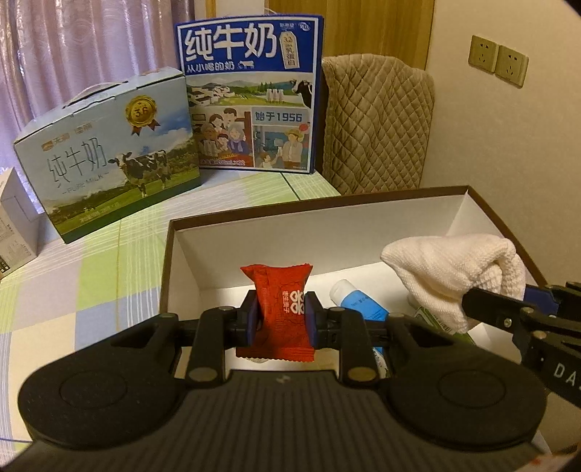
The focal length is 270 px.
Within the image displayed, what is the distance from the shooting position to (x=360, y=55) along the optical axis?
19.49 inches

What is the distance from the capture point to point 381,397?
0.171 feet

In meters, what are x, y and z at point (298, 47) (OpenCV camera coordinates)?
(0.022, -0.268, 0.330)

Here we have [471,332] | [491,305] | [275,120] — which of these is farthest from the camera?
[275,120]

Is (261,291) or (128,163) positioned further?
(128,163)

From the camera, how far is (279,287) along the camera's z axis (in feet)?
0.473

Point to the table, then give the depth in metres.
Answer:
(91, 276), 0.317 metres

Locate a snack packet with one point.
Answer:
(280,312)

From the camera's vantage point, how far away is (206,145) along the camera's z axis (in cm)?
46.3

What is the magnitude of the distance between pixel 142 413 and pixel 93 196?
41.6 cm

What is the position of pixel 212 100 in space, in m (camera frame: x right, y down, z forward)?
(-0.118, -0.216, 0.401)

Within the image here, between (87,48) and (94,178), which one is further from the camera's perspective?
(87,48)

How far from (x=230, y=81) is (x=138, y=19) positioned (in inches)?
37.98

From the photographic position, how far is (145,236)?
0.375 meters

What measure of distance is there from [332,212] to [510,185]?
2.047ft

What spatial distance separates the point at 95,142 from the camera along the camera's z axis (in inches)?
11.86

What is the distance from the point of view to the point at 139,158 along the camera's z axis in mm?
361

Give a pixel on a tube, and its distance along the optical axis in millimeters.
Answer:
(358, 300), 271 millimeters

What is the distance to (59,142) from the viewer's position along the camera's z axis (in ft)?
0.861

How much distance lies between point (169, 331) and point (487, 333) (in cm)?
36.0
